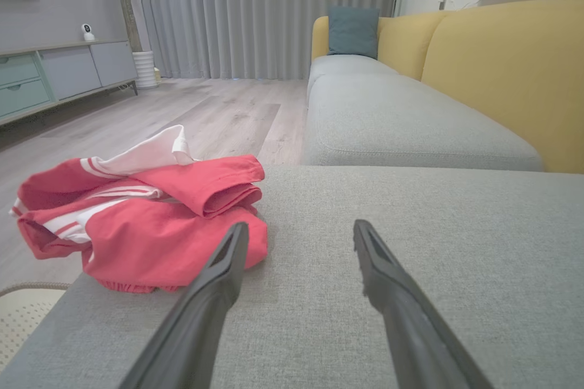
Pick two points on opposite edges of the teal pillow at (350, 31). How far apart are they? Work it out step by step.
Real span ≈ 43.2 cm
Opposite edges: (329, 31), (376, 33)
Span in pixels = sqrt((376 - 329)^2 + (33 - 31)^2) = 47 px
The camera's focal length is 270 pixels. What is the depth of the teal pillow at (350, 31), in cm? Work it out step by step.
Distance = focal length * real span / span in pixels = 270 * 43.2 / 47 = 248.2 cm
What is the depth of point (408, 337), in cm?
6.3
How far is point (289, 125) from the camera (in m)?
1.80
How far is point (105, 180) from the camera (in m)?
0.25
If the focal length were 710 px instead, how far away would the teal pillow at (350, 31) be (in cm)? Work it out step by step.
Distance = focal length * real span / span in pixels = 710 * 43.2 / 47 = 652.6 cm
